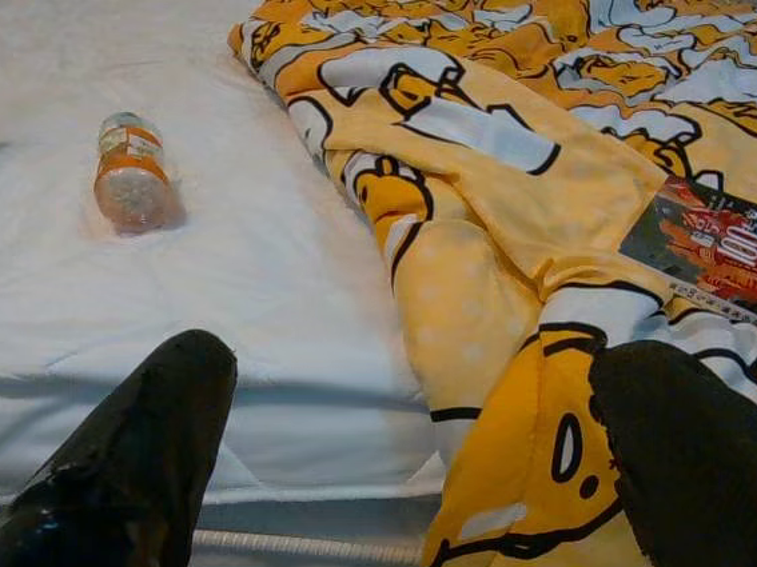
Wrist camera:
Estimate the bottle located at (134, 194)'s real width, not how big it looks in the image. Measure in mm. Reply in plain English.
=> It's about 51mm across.
